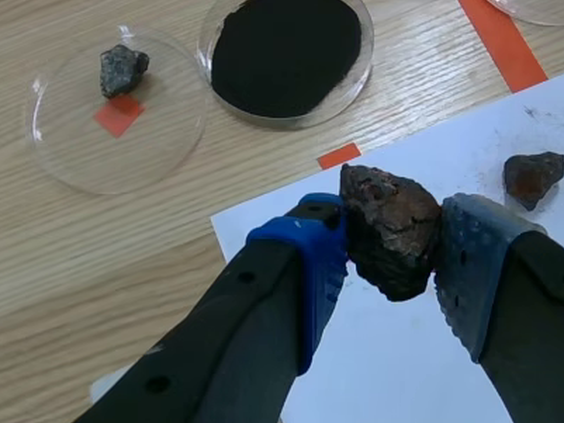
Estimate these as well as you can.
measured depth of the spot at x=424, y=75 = 272 millimeters.
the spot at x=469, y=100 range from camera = 264 millimeters.
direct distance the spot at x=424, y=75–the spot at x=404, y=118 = 27 millimeters.
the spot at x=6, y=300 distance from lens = 266 millimeters.
